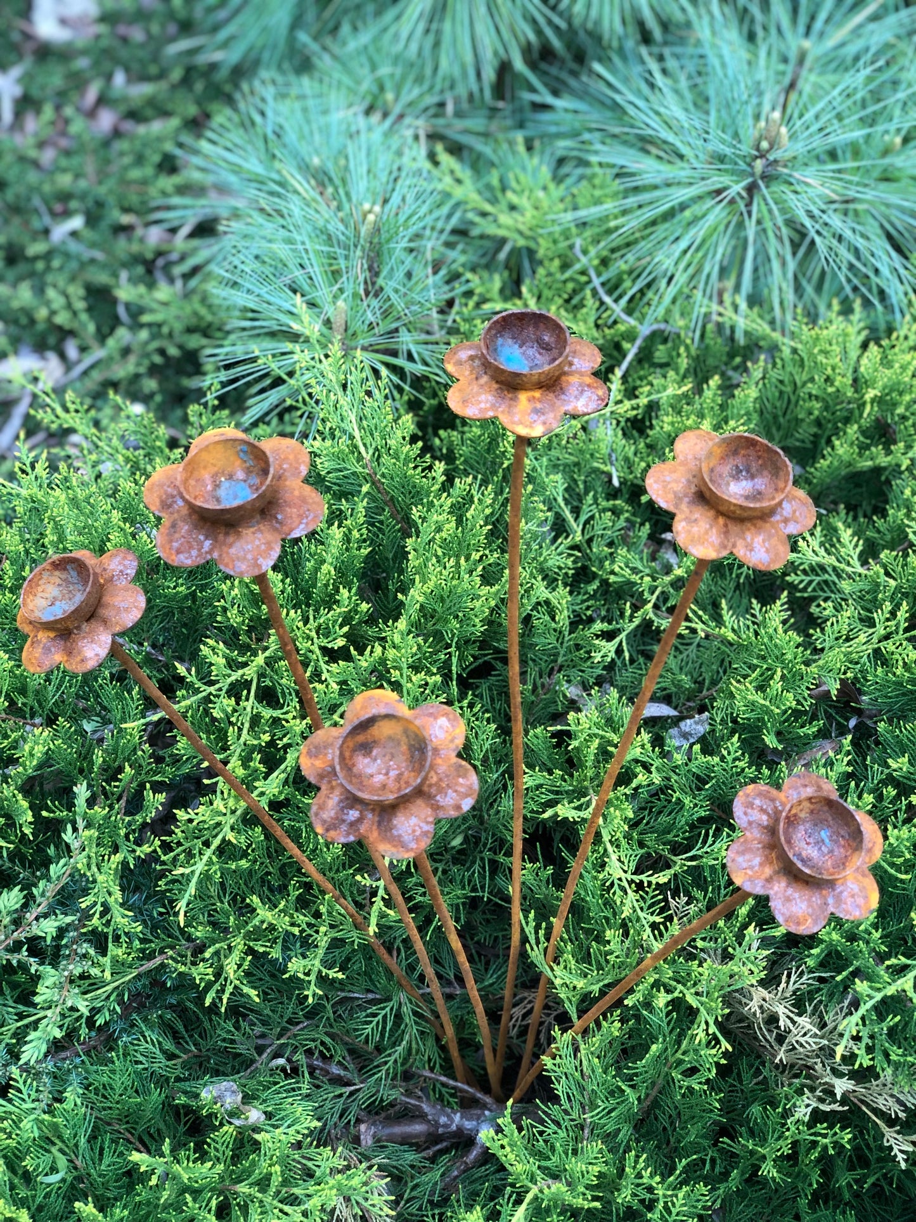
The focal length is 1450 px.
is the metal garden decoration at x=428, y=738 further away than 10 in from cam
yes

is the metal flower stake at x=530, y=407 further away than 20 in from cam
yes

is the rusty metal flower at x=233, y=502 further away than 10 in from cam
yes

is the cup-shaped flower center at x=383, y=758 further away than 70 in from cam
no

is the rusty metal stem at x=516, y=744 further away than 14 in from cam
yes

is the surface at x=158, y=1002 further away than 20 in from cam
yes

